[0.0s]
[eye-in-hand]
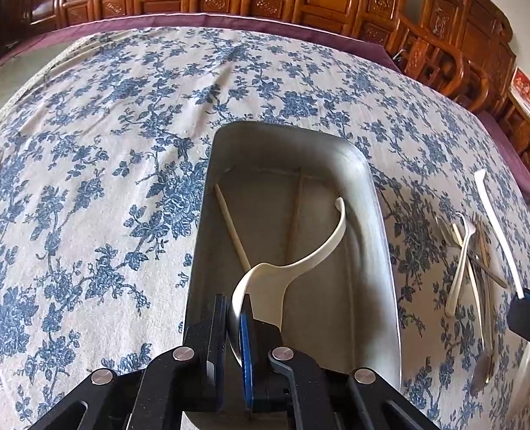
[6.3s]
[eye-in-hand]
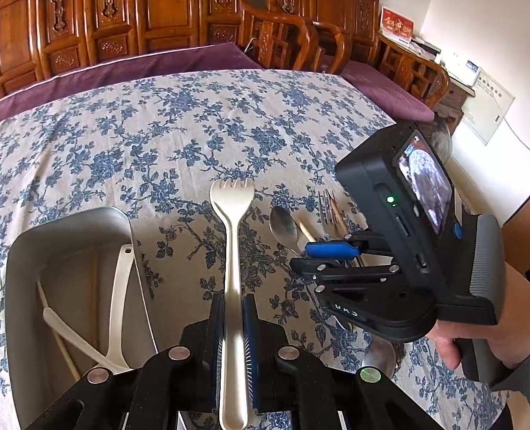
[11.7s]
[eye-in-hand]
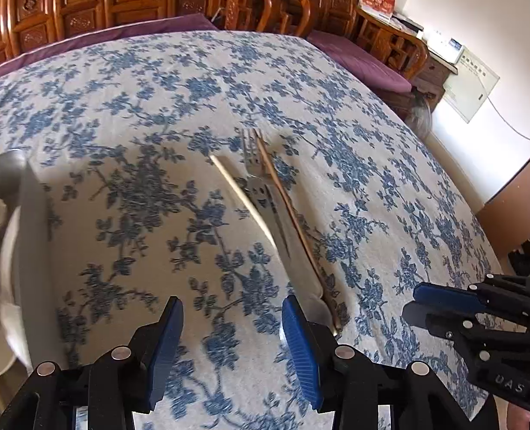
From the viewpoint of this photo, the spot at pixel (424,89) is 1.235 metres away.
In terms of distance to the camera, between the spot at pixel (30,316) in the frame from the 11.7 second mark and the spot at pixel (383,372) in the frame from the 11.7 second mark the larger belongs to the spot at pixel (30,316) in the frame from the 11.7 second mark.
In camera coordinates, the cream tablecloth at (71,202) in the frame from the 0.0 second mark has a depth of 0.191 metres.
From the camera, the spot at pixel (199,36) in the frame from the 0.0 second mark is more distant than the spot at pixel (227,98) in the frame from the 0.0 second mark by 0.121 metres.
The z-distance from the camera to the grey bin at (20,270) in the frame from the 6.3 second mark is 0.150 metres.
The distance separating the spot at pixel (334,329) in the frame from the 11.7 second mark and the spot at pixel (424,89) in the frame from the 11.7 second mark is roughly 1.633 metres.
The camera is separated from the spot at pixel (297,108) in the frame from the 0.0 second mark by 0.314 metres.
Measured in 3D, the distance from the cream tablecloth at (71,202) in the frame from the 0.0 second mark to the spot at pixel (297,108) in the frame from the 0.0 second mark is 0.275 metres.
